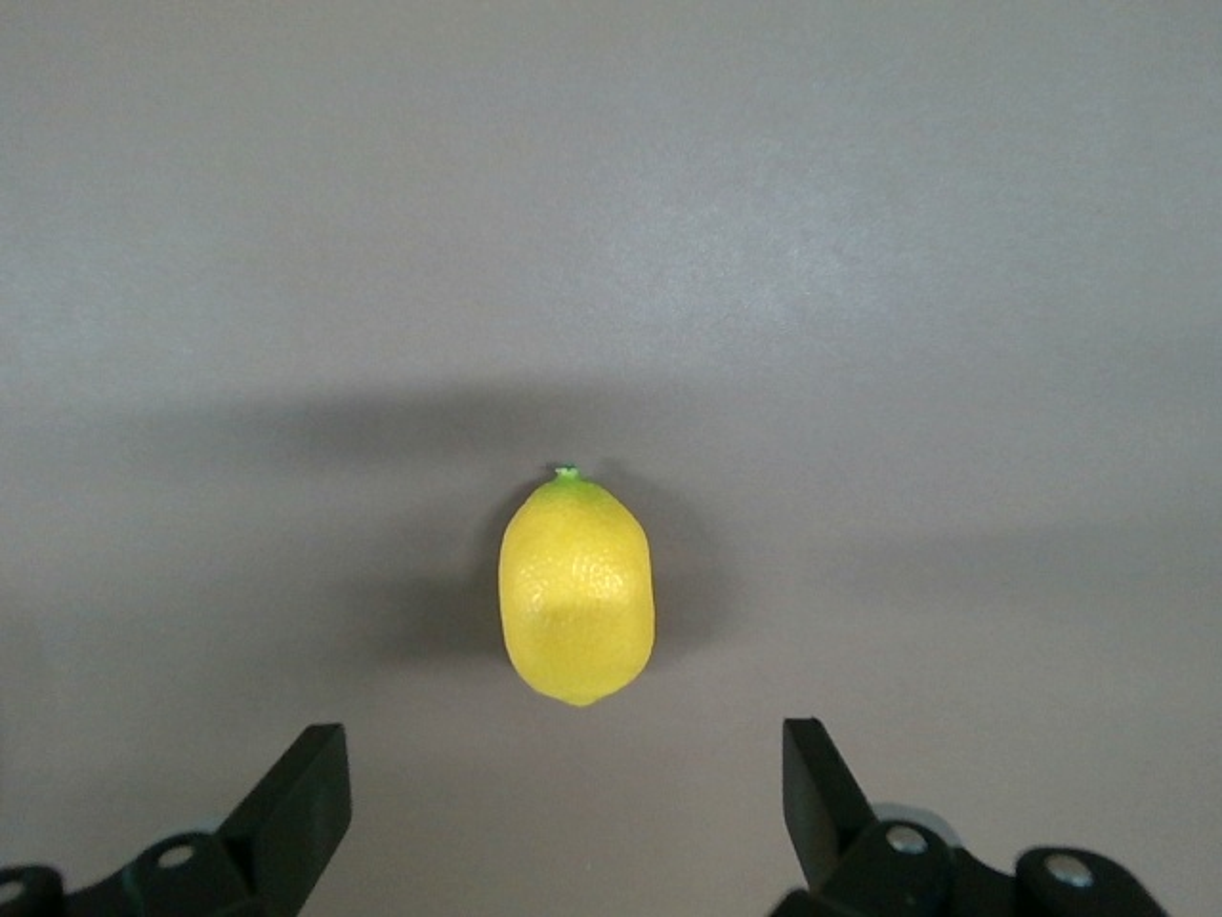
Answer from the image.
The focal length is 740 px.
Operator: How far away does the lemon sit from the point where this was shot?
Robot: 0.265 m
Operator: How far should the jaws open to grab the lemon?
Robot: 0.059 m
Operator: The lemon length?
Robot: 0.094 m
